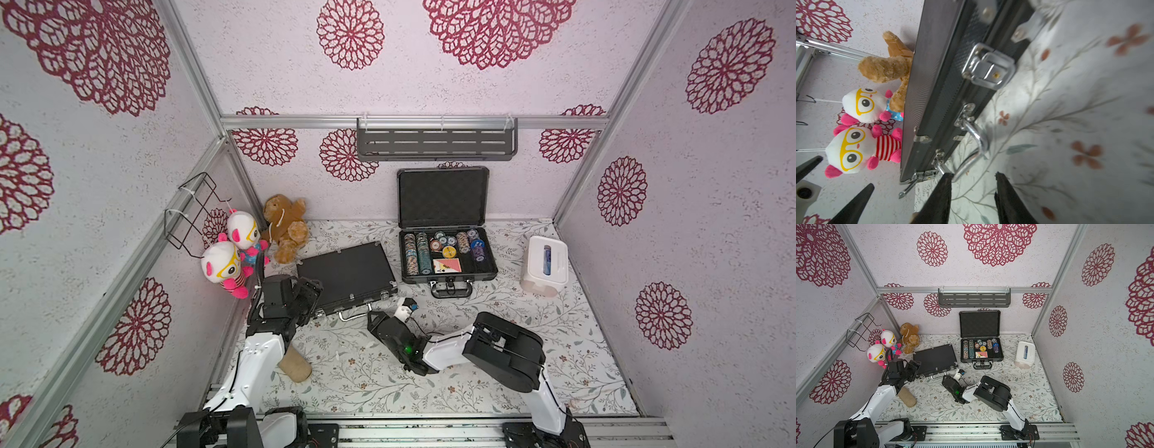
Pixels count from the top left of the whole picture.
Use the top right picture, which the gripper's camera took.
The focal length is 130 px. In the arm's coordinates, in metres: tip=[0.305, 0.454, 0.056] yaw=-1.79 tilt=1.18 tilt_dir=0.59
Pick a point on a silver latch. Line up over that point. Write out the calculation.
Silver latch: at (987, 66)
Spot straight below the gripper: (1005, 175)
Offset right in the image: about 0.022 m, ignoring height (the point only appears left of the landing spot because of the viewpoint)
Offset up in the image: about 0.079 m
Image right, in the arm's axes = (cos(yaw), sin(yaw)) = (cos(-1.79), sin(-1.79)) = (-0.217, -0.976)
Image up, in the arm's axes = (-sin(yaw), cos(yaw)) = (0.976, -0.217)
Move = offset right * image right + offset up * image up = 0.022 * (-0.217, -0.976) + 0.079 * (0.976, -0.217) = (0.072, -0.039) m
Target = tip + move = (0.305, 0.454) + (0.072, -0.039) = (0.377, 0.415) m
Distance to move = sqrt(0.072^2 + (-0.039)^2) = 0.082 m
Lined up to begin with (within 0.02 m)? 0.082 >= 0.02, so no
